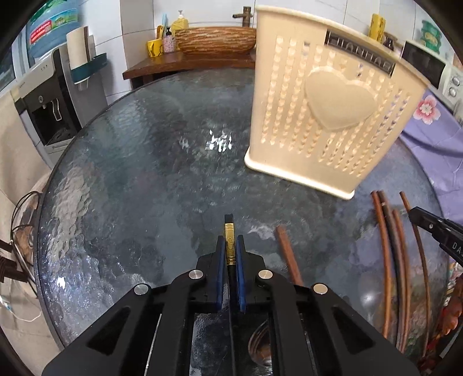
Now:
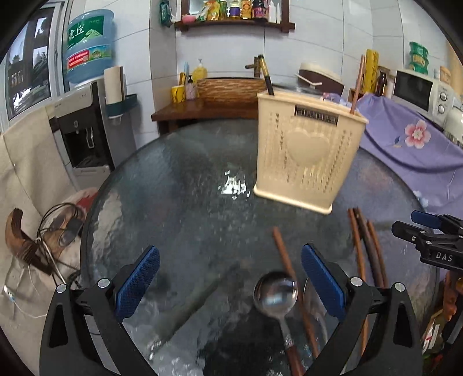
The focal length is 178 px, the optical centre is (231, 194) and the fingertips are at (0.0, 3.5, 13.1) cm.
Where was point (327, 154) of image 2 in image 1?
[369, 117]
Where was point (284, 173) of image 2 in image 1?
[297, 139]
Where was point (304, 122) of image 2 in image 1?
[340, 59]
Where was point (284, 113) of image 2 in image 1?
[306, 39]
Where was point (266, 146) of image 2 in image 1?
[270, 92]
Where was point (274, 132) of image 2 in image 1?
[285, 68]
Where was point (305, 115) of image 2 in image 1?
[343, 48]
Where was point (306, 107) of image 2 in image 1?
[345, 36]
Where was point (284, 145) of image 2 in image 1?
[302, 92]
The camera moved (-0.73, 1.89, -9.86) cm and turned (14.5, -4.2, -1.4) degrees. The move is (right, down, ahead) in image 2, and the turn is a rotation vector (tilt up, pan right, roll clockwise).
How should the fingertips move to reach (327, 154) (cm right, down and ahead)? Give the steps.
Same point in image 1: (369, 117)
Lens distortion: too large to triangulate
Estimated depth ≈ 19.7 cm
Right of the camera ≈ 12.1 cm
Down from the camera ≈ -5.0 cm
From the fingertips = (right, down, depth) − fingertips = (12.1, -5.0, 19.7) − (0.0, 3.5, 13.1) = (12.1, -8.5, 6.6) cm
Between the fingers? no
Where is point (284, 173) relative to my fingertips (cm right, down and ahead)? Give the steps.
Same point in image 1: (297, 139)
Lens distortion: small
Corrected for the turn = (297, 139) rotated by (-14.5, 4.2, 1.4) degrees = (310, 187)
Shift in x = 310 − 284 = 26 px
Pixels from centre = 310 − 231 = 79 px
Depth = (focal length × move right − pixels from centre × move ahead) / shift = (178 × (-0.73) − 79 × (-9.86)) / 26 = (-129.94 − (-778.94)) / 26 = 649 / 26 = 25.0 cm
Right of the camera ≈ 7.8 cm
Down from the camera ≈ -3.0 cm
From the fingertips = (right, down, depth) − fingertips = (7.8, -3.0, 25.0) − (0.0, 3.5, 13.1) = (7.8, -6.5, 11.9) cm
Between the fingers? no
